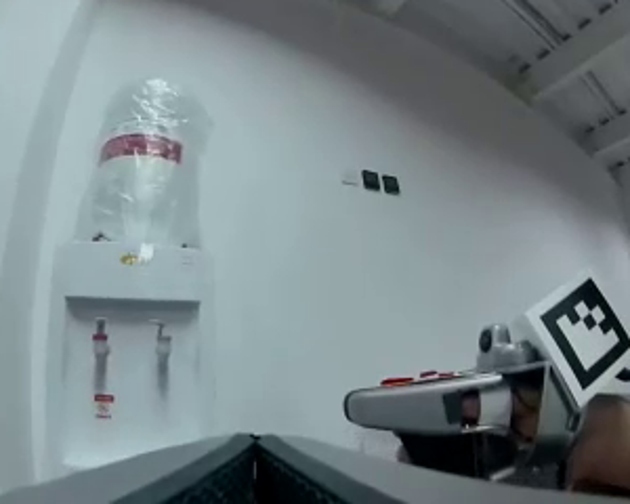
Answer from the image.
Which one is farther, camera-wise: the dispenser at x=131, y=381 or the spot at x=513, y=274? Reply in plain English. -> Of the dispenser at x=131, y=381 and the spot at x=513, y=274, the one farther from the camera is the spot at x=513, y=274.
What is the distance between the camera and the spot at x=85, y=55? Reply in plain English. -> The image puts the spot at x=85, y=55 at a depth of 102.7 cm.
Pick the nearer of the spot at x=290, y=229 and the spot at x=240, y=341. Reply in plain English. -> Measured from the camera, the closer of the spot at x=290, y=229 and the spot at x=240, y=341 is the spot at x=240, y=341.
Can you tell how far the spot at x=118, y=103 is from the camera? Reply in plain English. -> The spot at x=118, y=103 lies at roughly 64.8 cm from the camera.
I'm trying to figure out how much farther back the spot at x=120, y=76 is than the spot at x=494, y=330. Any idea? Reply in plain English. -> With the spot at x=494, y=330 set to zero depth, the spot at x=120, y=76 sits at 84.3 cm.
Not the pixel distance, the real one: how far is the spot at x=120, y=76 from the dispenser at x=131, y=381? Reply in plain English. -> Going straight from the spot at x=120, y=76 to the dispenser at x=131, y=381 covers 124.4 cm.
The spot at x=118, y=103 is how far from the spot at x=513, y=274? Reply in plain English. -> A straight line from the spot at x=513, y=274 to the spot at x=118, y=103 would be 221.3 cm long.
